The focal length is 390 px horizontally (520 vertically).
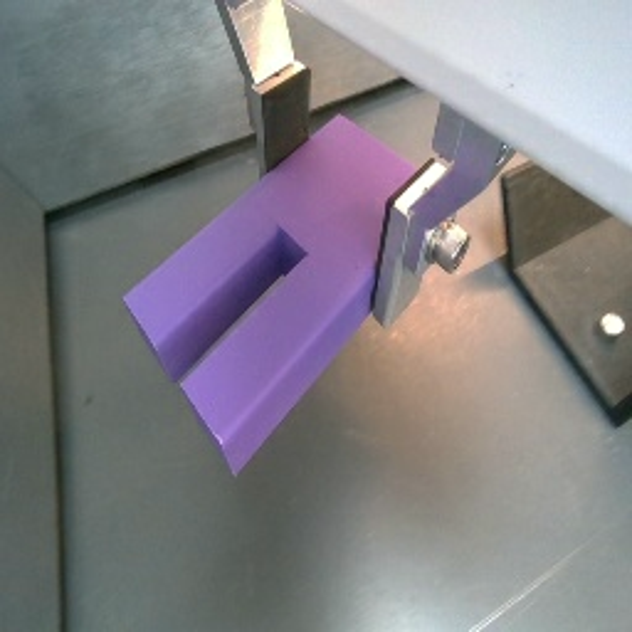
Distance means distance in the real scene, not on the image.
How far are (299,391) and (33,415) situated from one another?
13.5cm

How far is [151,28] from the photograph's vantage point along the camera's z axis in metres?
0.247

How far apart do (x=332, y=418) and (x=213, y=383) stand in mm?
89

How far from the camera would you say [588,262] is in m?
0.220

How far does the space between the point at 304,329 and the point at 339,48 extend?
0.220m

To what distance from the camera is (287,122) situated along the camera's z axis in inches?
5.91

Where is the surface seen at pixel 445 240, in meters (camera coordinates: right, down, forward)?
(0.040, -0.017, 0.113)

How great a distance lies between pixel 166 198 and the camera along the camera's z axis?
258 mm

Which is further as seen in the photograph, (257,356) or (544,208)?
(544,208)

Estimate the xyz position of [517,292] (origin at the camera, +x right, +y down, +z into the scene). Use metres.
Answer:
(0.119, -0.011, 0.220)

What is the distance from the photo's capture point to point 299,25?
10.67 inches

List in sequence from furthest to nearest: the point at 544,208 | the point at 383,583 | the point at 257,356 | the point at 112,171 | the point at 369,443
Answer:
the point at 112,171 → the point at 544,208 → the point at 369,443 → the point at 383,583 → the point at 257,356

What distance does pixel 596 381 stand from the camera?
188 mm

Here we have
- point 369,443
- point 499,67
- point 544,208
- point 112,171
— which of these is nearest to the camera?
point 499,67

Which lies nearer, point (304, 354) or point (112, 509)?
point (304, 354)

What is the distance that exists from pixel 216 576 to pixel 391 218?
0.427ft

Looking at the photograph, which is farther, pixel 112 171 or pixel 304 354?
pixel 112 171

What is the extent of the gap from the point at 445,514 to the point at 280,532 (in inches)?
2.88

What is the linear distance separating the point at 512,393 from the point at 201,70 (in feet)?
0.791

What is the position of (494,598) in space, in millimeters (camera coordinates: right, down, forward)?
(76, 86, 156)

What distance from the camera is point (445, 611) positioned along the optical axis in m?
0.155

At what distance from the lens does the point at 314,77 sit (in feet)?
0.912

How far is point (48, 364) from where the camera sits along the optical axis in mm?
195
